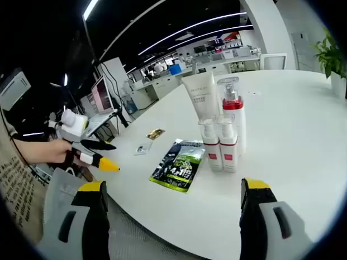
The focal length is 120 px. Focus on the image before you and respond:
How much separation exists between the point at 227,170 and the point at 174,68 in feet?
9.971

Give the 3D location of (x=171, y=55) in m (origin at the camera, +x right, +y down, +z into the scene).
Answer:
(-0.080, -3.530, 4.817)

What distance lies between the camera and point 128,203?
0.237m

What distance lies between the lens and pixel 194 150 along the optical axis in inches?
12.25

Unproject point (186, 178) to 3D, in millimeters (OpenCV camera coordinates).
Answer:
(30, 108, 246)

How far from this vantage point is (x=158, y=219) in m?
0.181

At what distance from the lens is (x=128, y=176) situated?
12.72 inches

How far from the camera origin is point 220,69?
6.569ft

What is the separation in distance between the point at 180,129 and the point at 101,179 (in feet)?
1.198

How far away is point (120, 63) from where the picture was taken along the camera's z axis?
12.253 ft

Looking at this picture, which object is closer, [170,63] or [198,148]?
[198,148]

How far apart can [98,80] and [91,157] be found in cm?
63.5

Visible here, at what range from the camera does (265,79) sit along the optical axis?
1.790 ft

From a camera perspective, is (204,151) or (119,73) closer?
(204,151)

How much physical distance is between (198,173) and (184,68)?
10.879ft

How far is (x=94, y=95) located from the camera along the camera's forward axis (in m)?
0.751

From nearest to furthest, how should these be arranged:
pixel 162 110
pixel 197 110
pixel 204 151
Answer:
pixel 197 110, pixel 204 151, pixel 162 110
